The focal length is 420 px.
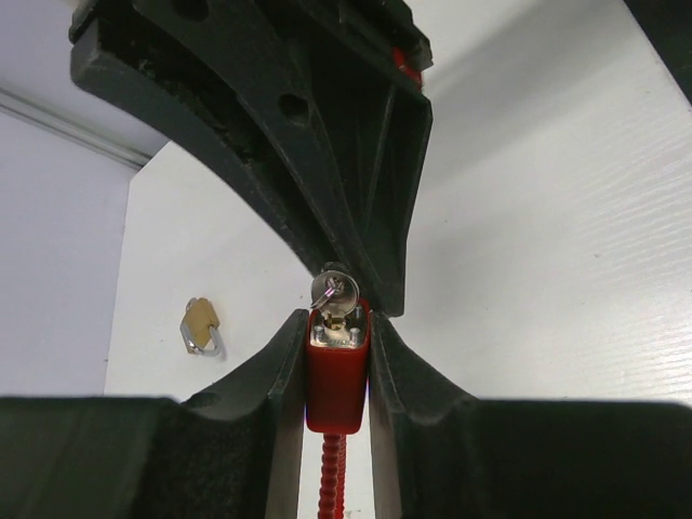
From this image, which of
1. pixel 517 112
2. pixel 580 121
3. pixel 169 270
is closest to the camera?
pixel 580 121

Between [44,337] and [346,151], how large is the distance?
60.4 centimetres

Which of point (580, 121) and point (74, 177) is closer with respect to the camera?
point (580, 121)

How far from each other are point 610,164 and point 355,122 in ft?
0.577

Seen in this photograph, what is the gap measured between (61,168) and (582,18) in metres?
0.726

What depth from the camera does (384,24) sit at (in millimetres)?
139

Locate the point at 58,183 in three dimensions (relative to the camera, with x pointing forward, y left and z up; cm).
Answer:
(65.2, 45.4, 12.8)

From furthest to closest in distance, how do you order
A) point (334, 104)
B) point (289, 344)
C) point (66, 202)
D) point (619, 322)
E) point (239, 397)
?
point (66, 202)
point (619, 322)
point (334, 104)
point (289, 344)
point (239, 397)

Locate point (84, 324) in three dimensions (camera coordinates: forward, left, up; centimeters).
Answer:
(60.5, 38.3, -8.7)

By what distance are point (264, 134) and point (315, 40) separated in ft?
0.105

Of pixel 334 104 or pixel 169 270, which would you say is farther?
pixel 169 270

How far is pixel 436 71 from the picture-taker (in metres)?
0.343

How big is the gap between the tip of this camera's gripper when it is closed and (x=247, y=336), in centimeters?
28.4

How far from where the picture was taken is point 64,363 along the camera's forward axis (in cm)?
56.6

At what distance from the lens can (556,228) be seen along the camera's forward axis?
0.248 metres

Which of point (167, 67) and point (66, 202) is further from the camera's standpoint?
point (66, 202)

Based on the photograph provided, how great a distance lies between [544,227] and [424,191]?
96 mm

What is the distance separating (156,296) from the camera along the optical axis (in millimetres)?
561

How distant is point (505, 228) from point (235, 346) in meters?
0.282

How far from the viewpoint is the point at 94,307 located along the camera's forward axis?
62.4 centimetres

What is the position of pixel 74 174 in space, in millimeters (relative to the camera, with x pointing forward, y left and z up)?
(675, 445, 146)

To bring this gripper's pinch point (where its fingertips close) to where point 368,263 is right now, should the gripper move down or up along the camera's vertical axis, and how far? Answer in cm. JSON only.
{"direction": "up", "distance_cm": 1.9}

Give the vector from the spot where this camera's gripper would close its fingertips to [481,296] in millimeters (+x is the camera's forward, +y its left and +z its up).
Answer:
(117, -88, -2)

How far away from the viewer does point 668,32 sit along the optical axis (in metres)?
0.253

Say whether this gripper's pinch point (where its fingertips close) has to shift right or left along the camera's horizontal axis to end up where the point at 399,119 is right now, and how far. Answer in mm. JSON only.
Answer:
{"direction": "right", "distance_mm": 23}

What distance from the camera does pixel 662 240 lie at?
21.2 centimetres

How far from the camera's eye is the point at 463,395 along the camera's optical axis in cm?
7.9
